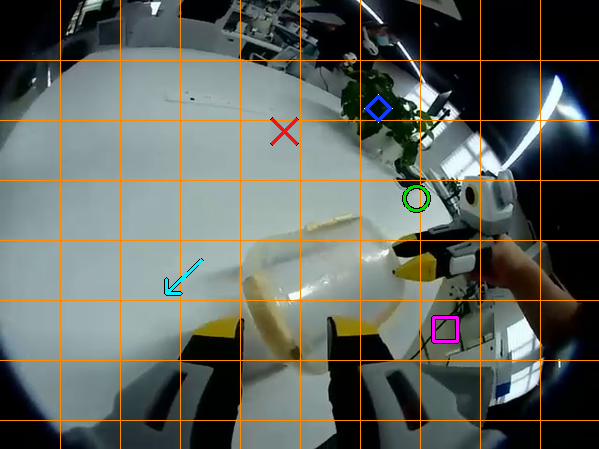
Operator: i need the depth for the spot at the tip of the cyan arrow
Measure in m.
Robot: Around 0.139 m.
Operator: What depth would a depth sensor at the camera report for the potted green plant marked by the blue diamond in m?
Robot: Around 0.495 m.
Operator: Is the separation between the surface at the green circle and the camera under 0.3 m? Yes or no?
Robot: No.
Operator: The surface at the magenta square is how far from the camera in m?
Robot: Around 1.917 m.
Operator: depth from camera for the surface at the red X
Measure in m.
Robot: Around 0.399 m.
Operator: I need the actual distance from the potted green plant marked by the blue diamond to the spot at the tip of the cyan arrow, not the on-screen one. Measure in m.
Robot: Around 0.665 m.
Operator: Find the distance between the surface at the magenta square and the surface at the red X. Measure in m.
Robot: Around 3.126 m.
